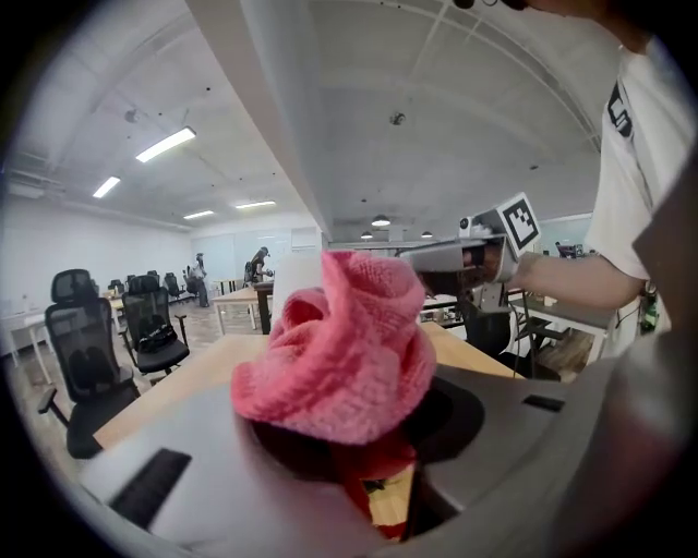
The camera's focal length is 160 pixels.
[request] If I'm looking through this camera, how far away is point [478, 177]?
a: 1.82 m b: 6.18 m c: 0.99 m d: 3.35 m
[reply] d
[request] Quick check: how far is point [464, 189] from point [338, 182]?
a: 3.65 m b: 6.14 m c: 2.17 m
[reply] a
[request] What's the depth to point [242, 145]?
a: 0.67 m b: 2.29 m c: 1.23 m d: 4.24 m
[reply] b
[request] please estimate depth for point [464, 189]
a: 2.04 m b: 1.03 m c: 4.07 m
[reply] c
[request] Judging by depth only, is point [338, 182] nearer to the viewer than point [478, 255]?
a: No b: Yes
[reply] a
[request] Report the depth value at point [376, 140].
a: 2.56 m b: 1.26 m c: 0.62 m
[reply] a
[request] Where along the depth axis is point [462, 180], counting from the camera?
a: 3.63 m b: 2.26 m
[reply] a
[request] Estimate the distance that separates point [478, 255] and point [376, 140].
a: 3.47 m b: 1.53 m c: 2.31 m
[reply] a
